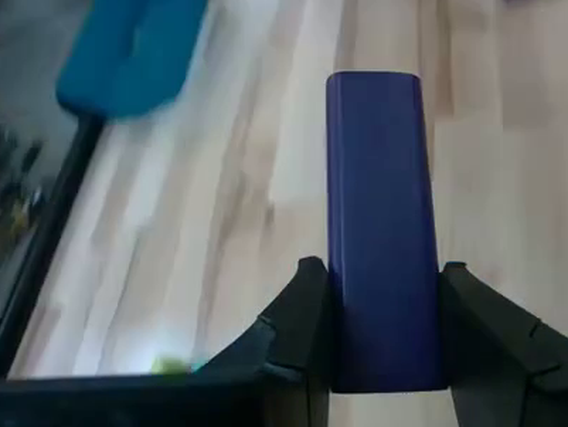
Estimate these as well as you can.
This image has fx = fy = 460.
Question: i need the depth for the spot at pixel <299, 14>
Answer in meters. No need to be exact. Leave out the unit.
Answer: 0.43

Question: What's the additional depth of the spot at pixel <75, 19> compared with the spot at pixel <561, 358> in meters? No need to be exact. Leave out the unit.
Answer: 3.55

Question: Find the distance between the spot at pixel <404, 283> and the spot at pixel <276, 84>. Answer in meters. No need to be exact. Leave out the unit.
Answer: 0.34

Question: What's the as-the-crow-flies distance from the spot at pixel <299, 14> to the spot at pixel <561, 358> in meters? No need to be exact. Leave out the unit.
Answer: 0.43

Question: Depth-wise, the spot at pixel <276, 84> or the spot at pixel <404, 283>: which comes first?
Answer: spot at pixel <404, 283>

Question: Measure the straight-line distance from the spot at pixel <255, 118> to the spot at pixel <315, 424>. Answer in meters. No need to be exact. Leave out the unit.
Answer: 0.36

